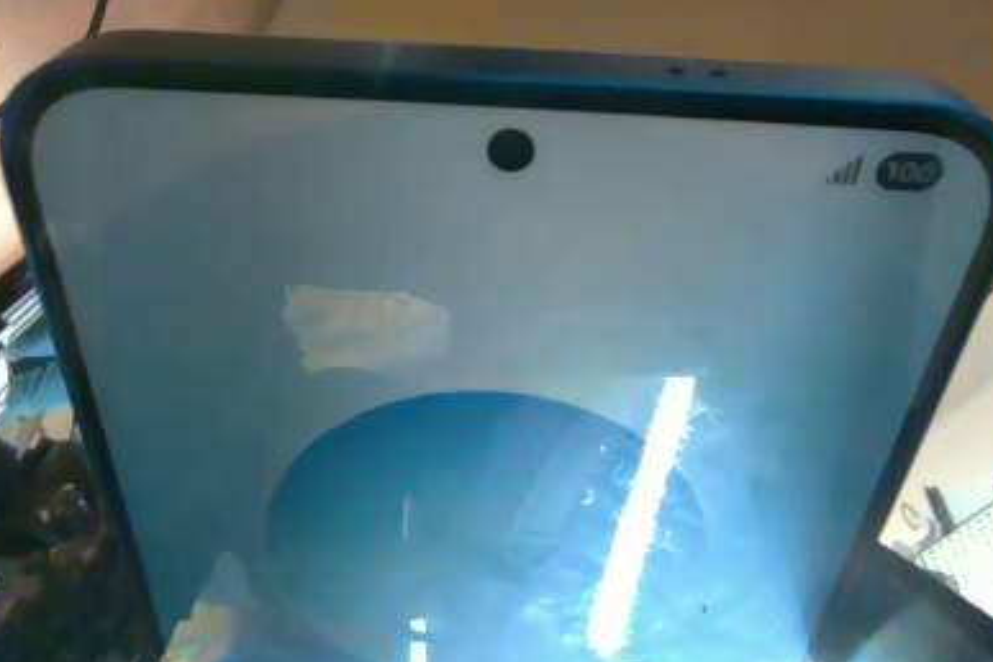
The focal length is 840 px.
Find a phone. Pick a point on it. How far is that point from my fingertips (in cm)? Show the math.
Where the fingertips would meet: at (490, 570), depth ≈ 9.5 cm
Phone: at (511, 311), depth ≈ 7.2 cm
Ahead = object depth - fingertip depth = 7.2 - 9.5 = -2.3 cm
Right of the fingertips ≈ 0.2 cm
Down from the fingertips ≈ -3.1 cm
Total distance = sqrt(ahead^2 + right^2 + down^2) = sqrt((-2.3)^2 + 0.2^2 + (-3.1)^2) = 3.9 cm
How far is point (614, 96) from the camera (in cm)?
6.3
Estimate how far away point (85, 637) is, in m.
0.085
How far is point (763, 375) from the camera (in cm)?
7.5
